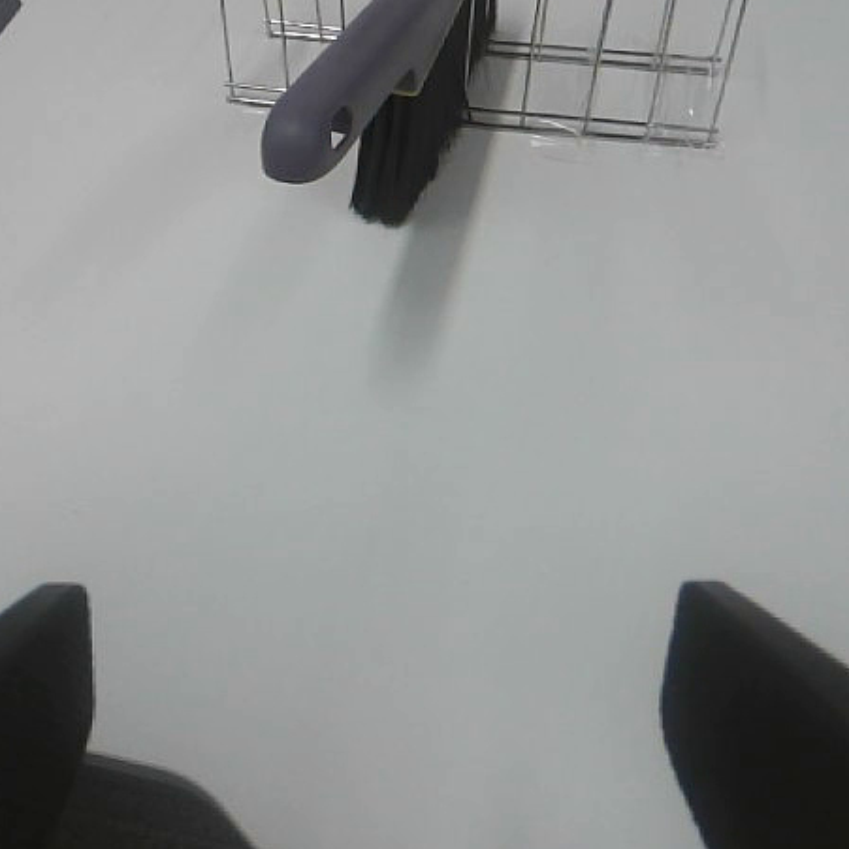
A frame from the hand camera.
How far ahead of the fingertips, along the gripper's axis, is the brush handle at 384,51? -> 32.5 cm
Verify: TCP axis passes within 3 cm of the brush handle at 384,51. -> Nope
